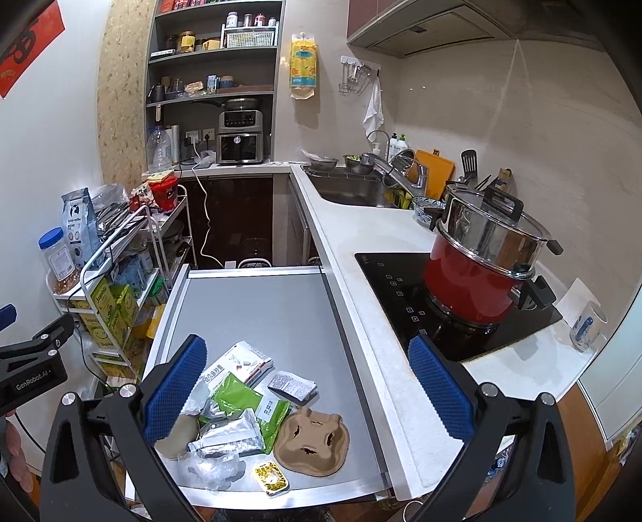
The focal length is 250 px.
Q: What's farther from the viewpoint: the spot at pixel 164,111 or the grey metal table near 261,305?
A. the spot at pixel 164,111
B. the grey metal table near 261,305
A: A. the spot at pixel 164,111
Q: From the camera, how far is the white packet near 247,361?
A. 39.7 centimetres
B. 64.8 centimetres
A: A. 39.7 centimetres
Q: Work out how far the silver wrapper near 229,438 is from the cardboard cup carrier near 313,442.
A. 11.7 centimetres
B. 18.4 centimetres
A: A. 11.7 centimetres
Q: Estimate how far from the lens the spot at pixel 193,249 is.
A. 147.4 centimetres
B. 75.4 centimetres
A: A. 147.4 centimetres
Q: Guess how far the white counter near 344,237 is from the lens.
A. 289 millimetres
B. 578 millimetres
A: B. 578 millimetres
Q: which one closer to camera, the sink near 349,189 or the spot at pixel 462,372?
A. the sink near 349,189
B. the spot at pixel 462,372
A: B. the spot at pixel 462,372
